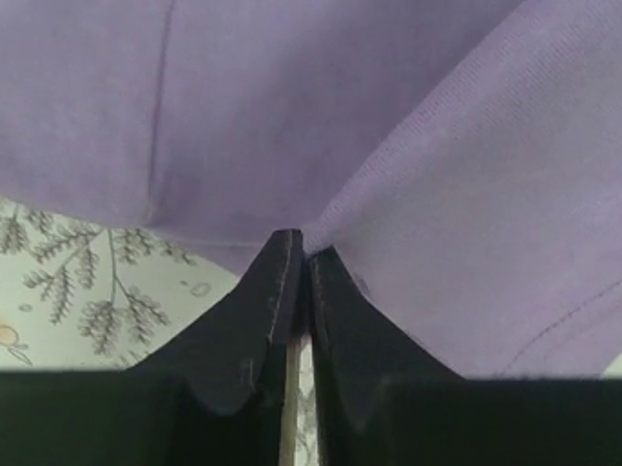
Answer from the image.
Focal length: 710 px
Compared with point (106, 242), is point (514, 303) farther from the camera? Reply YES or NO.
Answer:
NO
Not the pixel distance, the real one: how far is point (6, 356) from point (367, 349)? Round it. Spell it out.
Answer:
twenty-two centimetres
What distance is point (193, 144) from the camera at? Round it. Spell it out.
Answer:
twenty-one centimetres
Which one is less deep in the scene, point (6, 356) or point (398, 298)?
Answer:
point (398, 298)
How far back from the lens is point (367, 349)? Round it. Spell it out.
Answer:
nine centimetres
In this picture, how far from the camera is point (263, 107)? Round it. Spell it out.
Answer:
twenty centimetres
